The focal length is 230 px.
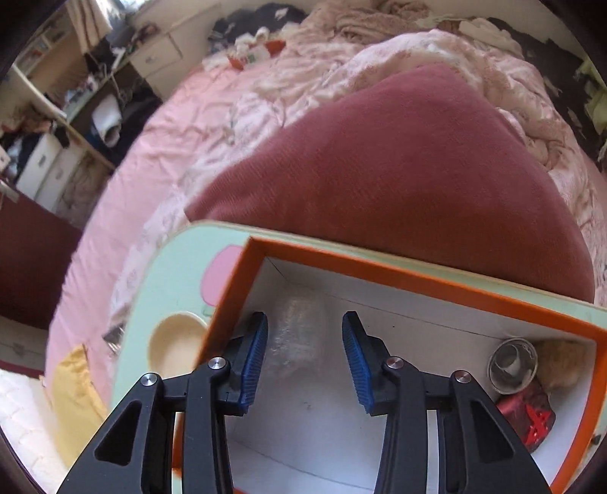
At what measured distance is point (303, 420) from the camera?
0.386 feet

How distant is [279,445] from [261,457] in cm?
1.8

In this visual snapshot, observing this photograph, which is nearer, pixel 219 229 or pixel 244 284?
pixel 244 284

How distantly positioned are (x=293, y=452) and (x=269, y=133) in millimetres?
459

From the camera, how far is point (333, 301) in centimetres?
13.9

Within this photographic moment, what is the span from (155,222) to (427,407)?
491mm

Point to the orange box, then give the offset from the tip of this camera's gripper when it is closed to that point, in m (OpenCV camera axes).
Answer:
(417,281), offset (0.042, -0.028, -0.047)

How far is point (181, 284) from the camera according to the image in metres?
0.177

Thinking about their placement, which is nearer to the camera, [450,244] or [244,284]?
[244,284]

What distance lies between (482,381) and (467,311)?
2.57 inches

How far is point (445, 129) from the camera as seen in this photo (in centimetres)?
12.3

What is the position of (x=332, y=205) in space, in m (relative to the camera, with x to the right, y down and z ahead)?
(0.019, -0.035, 0.153)

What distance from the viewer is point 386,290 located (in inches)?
4.02

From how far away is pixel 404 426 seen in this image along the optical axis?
4.7cm

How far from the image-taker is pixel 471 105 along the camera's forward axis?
0.124 m

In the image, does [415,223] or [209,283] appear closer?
[415,223]

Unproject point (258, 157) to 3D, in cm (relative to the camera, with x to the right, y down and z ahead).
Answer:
(-3.8, -8.4, 18.0)

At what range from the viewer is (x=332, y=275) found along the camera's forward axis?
10.9 cm
